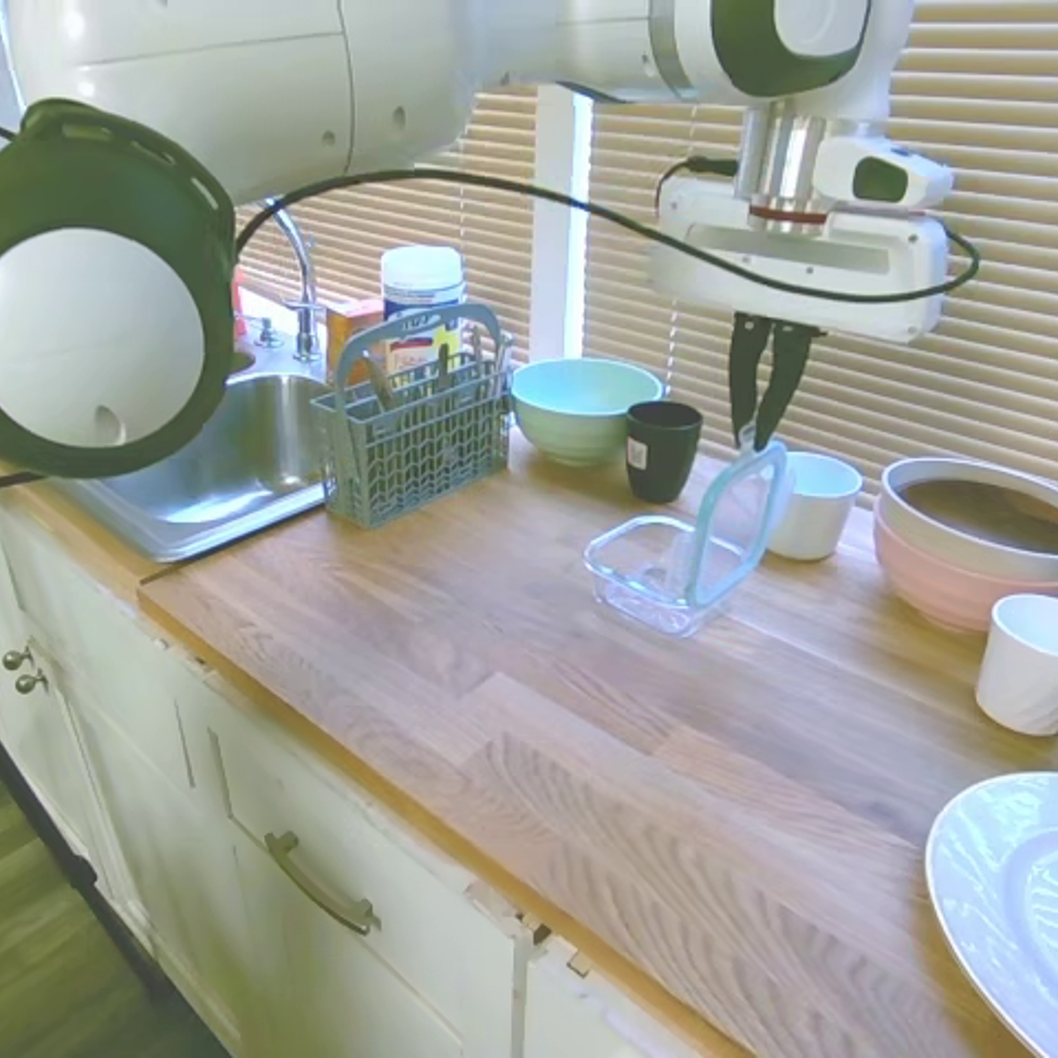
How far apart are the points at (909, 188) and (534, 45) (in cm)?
23.0
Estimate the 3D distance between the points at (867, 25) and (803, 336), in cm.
18.4
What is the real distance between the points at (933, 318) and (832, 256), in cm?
7.3
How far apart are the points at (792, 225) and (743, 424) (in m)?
0.140
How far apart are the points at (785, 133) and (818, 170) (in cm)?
3.0
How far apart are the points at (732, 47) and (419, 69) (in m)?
0.194
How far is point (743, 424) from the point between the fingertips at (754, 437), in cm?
1.7
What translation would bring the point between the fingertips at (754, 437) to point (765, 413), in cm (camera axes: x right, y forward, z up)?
0.1, -2.3, 1.5
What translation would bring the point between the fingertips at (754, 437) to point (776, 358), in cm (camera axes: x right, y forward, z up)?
0.2, -4.1, 5.1
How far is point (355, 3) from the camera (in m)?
0.316
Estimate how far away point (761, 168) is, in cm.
53.4
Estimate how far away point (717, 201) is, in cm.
58.3
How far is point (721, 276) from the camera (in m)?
0.598
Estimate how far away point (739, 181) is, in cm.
55.6
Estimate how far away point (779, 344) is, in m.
0.593
